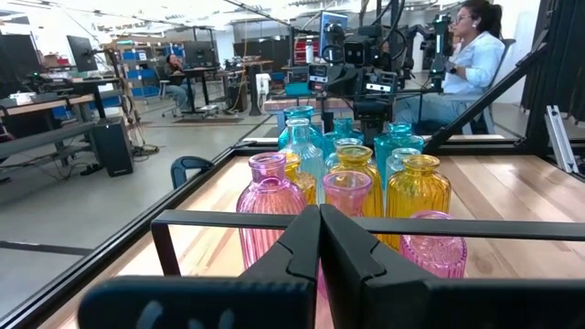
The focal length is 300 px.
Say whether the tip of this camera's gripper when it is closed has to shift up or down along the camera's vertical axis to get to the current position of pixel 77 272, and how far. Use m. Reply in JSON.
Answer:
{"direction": "down", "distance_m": 0.112}

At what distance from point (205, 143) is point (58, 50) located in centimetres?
256.8

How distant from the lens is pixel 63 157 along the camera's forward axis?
3465 millimetres

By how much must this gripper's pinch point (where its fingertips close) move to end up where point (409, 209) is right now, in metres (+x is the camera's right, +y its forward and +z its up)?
(0.100, 0.174, -0.022)

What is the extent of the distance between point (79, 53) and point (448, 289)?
185.53 inches

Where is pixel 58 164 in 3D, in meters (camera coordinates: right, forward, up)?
(-2.982, 3.695, 0.036)

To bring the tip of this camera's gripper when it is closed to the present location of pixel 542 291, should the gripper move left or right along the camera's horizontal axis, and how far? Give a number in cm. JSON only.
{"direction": "right", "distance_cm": 2.0}

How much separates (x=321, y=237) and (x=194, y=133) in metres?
4.964

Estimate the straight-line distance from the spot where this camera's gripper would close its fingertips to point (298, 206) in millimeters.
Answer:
129

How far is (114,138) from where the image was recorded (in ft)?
10.476

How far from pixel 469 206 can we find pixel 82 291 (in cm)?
55.7

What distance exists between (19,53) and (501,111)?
6240 mm

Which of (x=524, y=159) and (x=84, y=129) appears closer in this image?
(x=524, y=159)

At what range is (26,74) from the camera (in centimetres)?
325.5

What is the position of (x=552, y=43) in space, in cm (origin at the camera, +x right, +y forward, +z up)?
(51.5, 58.5, 24.6)

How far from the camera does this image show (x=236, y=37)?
5202 mm

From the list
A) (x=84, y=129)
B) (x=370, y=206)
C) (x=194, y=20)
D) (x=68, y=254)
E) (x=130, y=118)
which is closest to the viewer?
(x=370, y=206)

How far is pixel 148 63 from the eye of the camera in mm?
5128

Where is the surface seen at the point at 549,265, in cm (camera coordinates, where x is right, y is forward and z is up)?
(29.5, 33.9, -11.4)

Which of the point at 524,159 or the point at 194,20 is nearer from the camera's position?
the point at 524,159

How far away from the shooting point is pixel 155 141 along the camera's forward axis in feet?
14.711

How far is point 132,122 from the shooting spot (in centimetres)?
467.9

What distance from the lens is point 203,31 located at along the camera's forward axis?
5.181 meters

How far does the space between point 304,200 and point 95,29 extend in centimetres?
585.2

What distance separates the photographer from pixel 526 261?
1.136ft

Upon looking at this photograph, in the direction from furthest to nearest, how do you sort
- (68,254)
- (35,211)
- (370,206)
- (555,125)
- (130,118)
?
(130,118)
(35,211)
(68,254)
(555,125)
(370,206)
